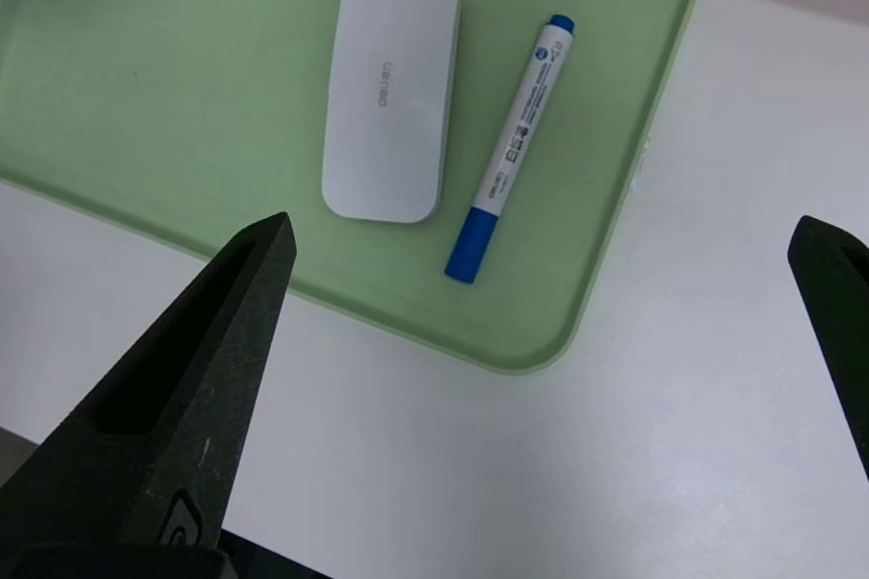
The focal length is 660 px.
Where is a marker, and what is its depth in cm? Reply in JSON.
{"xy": [560, 29], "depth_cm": 32.9}
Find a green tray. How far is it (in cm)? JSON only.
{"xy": [144, 115], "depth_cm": 37.8}
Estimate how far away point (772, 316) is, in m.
0.327
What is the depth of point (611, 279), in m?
0.339
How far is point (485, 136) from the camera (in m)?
0.348
